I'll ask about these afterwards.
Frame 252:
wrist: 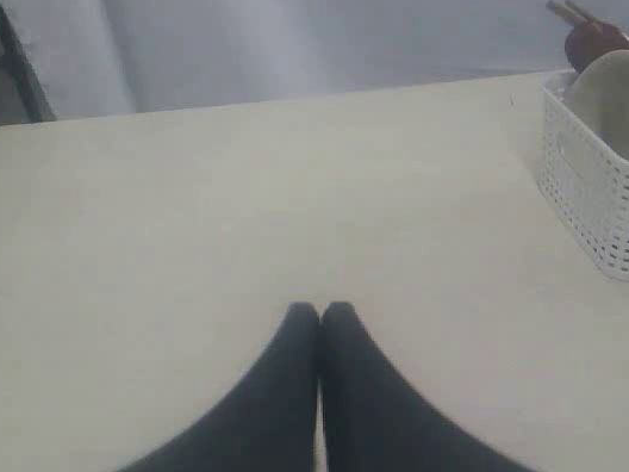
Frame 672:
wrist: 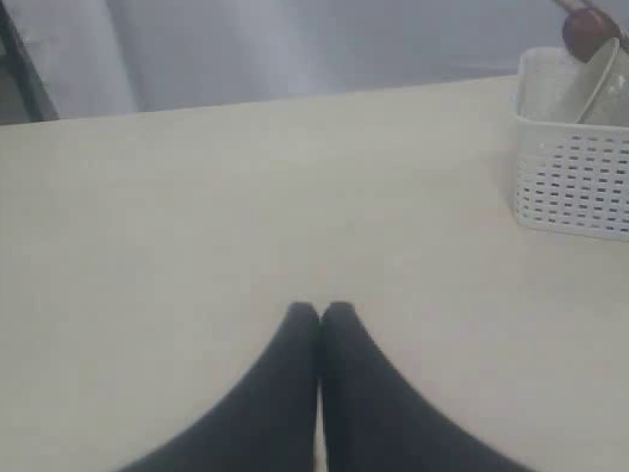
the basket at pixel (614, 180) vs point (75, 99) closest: basket at pixel (614, 180)
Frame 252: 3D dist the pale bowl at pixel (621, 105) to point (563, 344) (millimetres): 184
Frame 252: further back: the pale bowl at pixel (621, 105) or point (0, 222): point (0, 222)
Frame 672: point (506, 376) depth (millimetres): 354
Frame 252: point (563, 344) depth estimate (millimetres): 369
